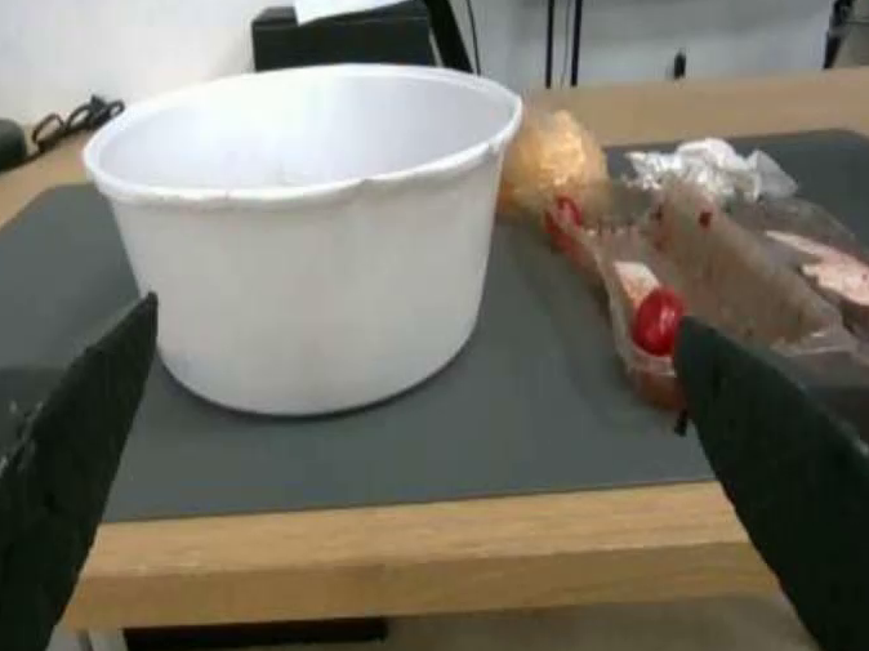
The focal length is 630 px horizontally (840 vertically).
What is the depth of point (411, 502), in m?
0.260
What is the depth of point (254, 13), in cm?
84.4
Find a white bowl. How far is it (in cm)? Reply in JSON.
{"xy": [307, 237], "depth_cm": 26.2}
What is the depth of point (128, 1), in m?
0.846
